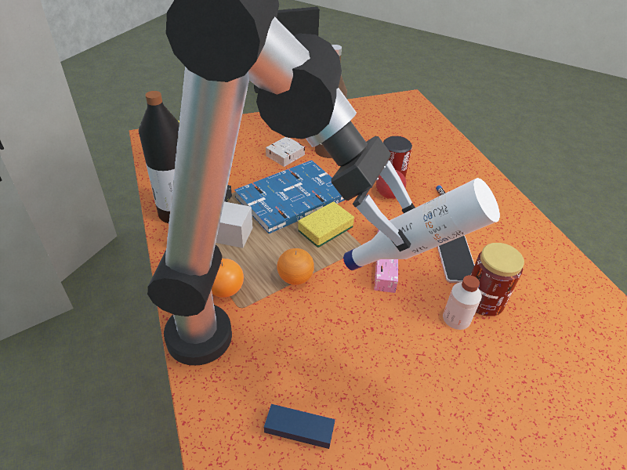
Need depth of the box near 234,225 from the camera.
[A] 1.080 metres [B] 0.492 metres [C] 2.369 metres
[A] 1.080 metres
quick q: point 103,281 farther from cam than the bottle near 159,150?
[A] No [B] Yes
[B] Yes
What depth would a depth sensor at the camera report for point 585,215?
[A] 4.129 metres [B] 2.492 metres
[B] 2.492 metres
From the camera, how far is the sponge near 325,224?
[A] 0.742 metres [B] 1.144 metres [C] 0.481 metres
[B] 1.144 metres
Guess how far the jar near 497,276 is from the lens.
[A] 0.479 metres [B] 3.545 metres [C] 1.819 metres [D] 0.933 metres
[D] 0.933 metres
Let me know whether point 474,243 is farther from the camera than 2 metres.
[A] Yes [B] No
[B] No
